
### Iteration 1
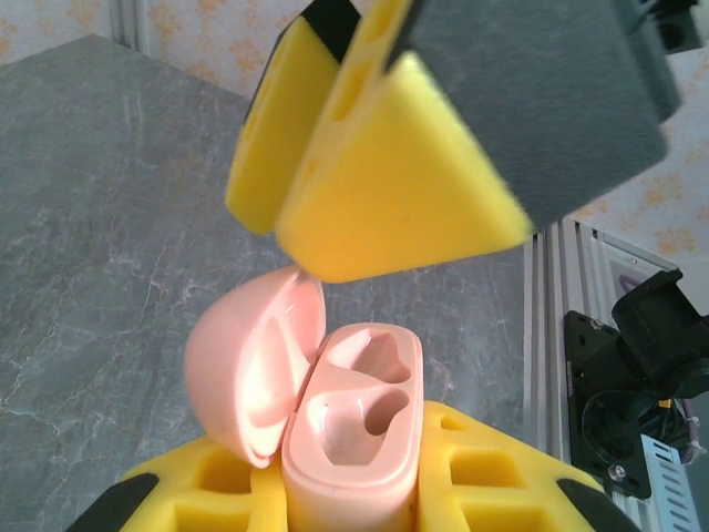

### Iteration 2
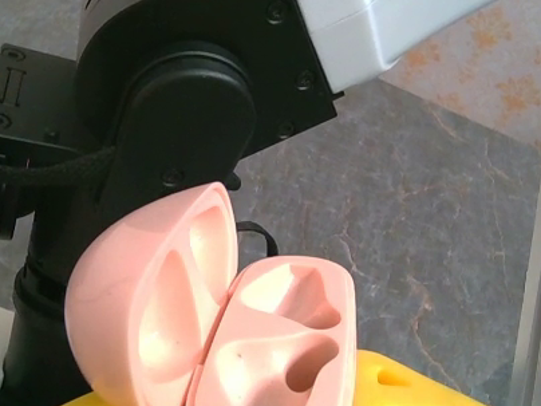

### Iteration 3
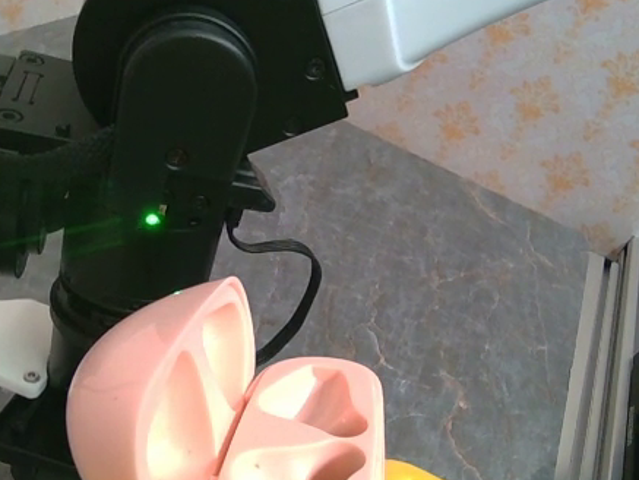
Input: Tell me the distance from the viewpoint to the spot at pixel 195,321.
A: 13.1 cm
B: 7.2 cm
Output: B
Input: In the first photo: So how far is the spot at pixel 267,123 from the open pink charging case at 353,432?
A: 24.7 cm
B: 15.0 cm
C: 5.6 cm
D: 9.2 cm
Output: D
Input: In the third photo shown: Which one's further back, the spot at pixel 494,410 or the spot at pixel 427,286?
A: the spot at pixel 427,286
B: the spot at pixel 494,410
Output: A
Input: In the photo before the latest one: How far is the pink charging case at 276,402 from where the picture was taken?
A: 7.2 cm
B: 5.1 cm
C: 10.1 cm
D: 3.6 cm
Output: A
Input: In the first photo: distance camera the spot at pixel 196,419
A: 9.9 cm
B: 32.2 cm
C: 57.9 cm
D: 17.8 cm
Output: B
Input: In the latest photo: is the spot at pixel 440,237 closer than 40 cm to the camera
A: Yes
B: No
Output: B
